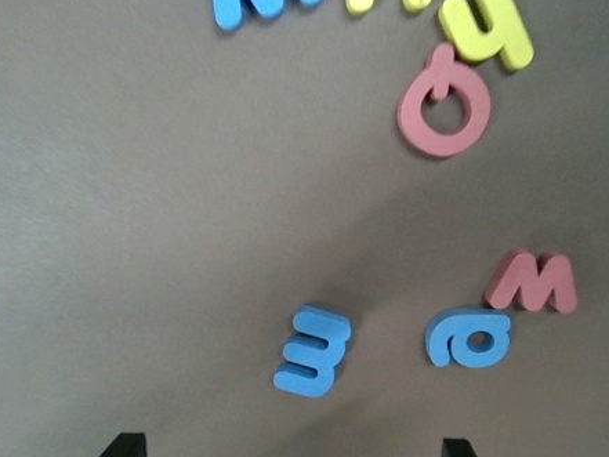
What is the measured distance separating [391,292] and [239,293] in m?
0.06

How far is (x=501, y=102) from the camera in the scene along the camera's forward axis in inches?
7.90

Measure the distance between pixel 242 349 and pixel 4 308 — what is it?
3.87 inches

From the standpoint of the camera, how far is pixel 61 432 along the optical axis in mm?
233

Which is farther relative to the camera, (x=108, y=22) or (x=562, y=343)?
(x=562, y=343)

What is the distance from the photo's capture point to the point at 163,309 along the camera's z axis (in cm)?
22.0

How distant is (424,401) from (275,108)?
0.14 m

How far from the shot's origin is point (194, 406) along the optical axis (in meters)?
0.23

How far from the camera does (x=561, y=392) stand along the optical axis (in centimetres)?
22.6

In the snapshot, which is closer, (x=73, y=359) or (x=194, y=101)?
(x=194, y=101)

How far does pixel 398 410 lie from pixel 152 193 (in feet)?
0.45

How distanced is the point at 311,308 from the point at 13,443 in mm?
147

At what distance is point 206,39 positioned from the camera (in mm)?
199

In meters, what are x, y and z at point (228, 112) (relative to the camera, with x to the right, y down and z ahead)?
(-0.028, -0.043, 0.204)

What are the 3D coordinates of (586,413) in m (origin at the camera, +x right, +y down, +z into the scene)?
(0.126, 0.083, 0.227)

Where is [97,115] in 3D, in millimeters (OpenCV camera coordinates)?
(-77, -42, 205)

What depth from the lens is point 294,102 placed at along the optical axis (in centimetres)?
20.2

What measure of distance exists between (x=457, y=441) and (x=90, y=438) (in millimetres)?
169

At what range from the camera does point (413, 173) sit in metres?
0.21

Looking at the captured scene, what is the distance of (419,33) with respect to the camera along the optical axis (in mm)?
196

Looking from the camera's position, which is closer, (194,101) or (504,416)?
(194,101)
